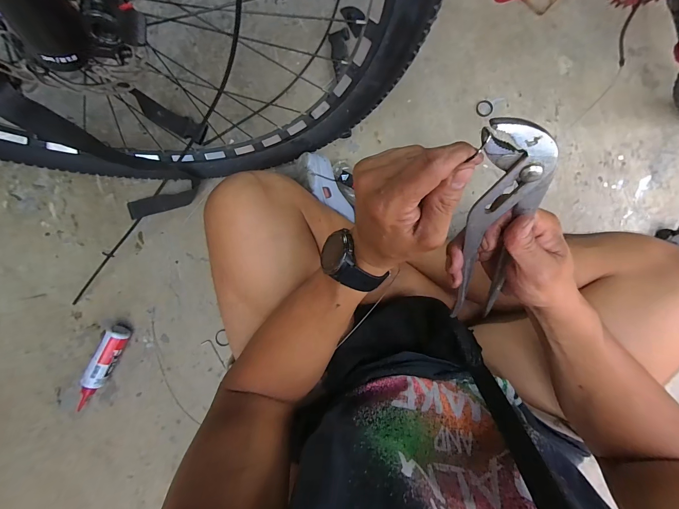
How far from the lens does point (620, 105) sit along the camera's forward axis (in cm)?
63.5

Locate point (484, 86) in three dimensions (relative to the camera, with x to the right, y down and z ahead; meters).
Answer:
(0.302, -0.349, 0.637)

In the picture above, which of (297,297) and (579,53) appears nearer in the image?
(297,297)

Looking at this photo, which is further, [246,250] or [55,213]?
[55,213]

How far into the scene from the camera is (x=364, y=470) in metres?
0.268

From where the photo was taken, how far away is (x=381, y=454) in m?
0.286

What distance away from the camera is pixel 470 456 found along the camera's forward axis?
1.043 feet

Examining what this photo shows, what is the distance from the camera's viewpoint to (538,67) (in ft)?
2.117

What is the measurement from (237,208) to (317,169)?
0.191 m

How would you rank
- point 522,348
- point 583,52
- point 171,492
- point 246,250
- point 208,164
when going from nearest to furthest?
point 171,492 < point 246,250 < point 522,348 < point 208,164 < point 583,52

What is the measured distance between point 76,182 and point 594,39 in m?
1.124

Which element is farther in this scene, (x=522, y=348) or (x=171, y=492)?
(x=522, y=348)

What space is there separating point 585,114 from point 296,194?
0.639 meters

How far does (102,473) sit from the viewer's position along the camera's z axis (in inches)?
25.71

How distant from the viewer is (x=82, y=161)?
0.535 metres

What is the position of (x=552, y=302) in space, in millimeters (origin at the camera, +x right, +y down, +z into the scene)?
(191, 43, 274)

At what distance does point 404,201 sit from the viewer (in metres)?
0.215

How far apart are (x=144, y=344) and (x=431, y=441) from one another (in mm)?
578

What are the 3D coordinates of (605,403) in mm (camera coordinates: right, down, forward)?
(281, 158, 324)

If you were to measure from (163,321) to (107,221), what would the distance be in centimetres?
23.4

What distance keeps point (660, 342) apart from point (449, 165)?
38.4 centimetres

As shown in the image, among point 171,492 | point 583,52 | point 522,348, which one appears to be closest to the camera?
point 171,492

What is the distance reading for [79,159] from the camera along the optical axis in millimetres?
531
